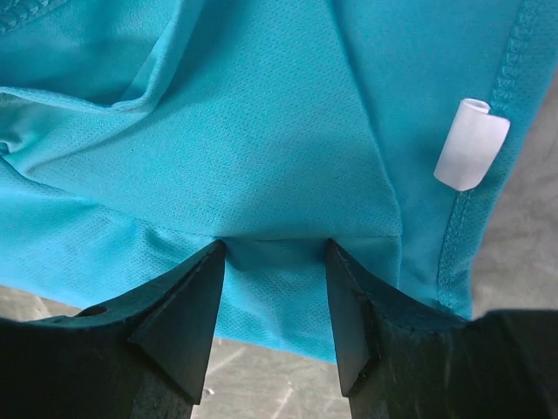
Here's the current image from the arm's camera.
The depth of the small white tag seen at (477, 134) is 11cm.
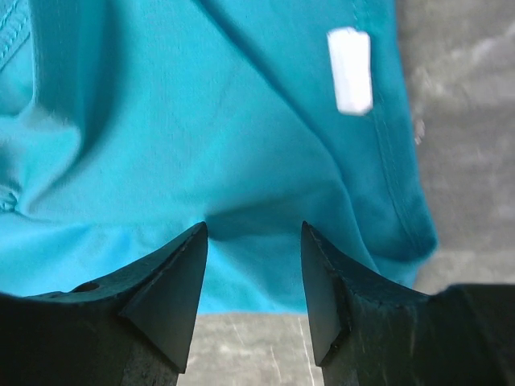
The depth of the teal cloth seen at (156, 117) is 13cm.
